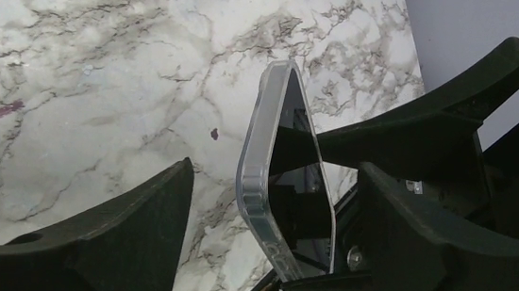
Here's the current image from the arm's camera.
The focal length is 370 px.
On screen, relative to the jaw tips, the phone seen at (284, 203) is lower.
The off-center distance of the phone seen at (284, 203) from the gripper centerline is 4 mm right.
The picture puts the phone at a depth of 140 mm.
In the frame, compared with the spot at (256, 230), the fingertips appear higher.
